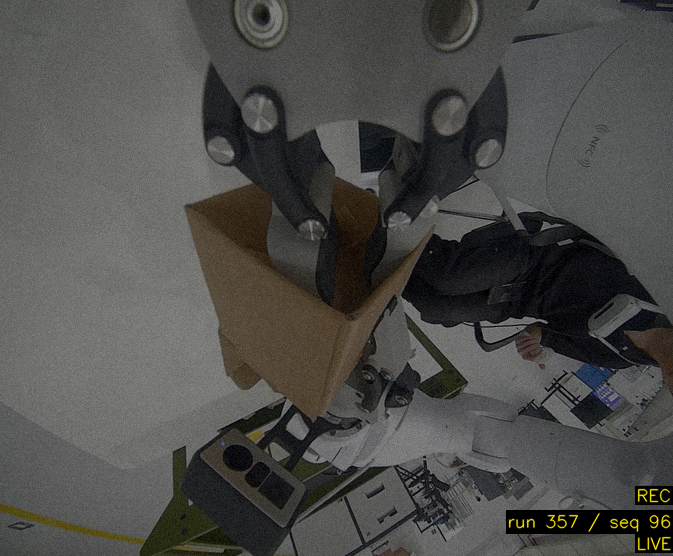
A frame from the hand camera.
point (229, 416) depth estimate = 21.1in
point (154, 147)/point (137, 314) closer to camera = point (154, 147)
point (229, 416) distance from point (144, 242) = 16.4in
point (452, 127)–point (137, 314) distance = 16.6in
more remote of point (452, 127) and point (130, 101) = point (130, 101)
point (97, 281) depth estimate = 11.2in
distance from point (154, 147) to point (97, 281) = 6.9in
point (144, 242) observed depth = 11.4in
